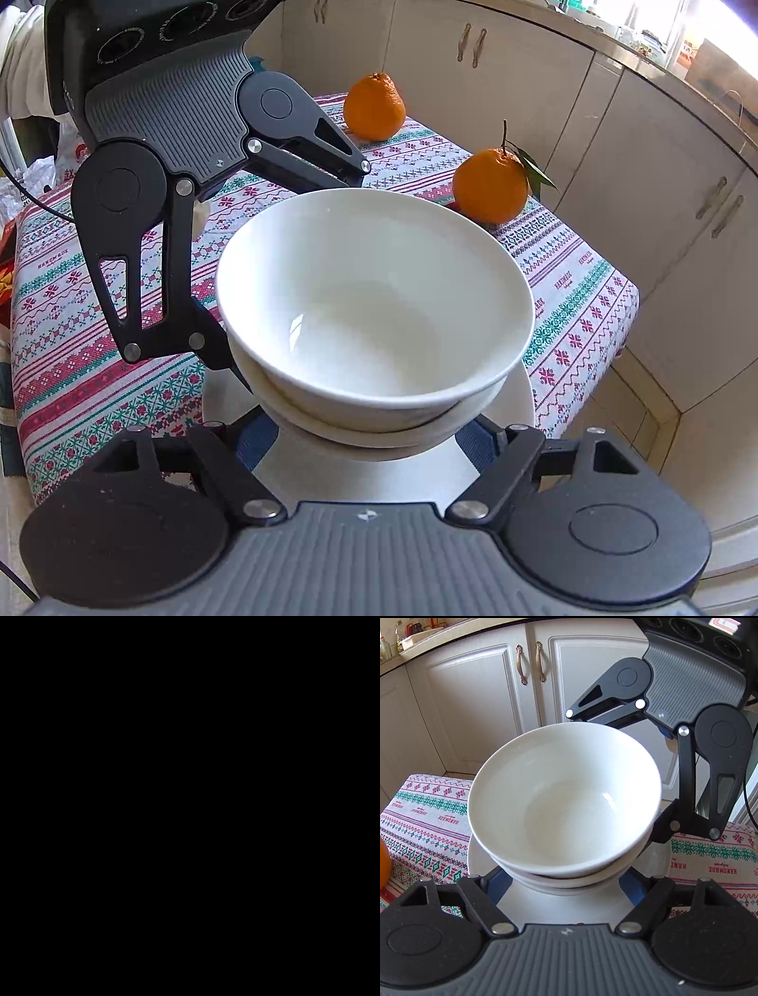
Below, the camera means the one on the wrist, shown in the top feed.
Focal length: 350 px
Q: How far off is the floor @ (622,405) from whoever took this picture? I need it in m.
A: 0.875m
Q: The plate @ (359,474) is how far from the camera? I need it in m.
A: 0.168m
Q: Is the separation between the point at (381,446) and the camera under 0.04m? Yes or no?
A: no
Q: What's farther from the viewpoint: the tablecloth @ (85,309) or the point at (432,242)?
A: the tablecloth @ (85,309)
